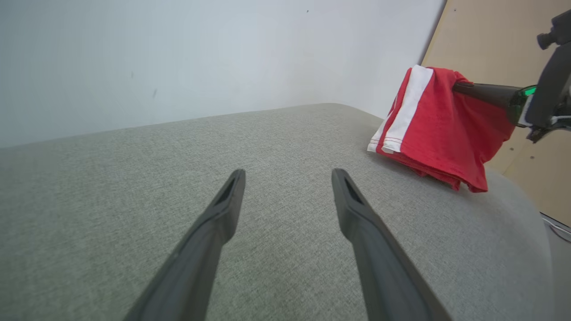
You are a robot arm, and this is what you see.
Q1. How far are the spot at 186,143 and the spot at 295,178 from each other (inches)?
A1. It's about 5 inches.

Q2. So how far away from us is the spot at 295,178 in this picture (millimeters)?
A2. Its depth is about 221 millimeters.

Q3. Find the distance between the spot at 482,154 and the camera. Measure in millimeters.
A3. Approximately 277 millimeters.

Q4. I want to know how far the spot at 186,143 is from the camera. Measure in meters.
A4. That's 0.24 meters.

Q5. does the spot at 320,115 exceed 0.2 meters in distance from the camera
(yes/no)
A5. Yes

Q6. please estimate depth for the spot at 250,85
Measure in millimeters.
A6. Close to 539 millimeters.

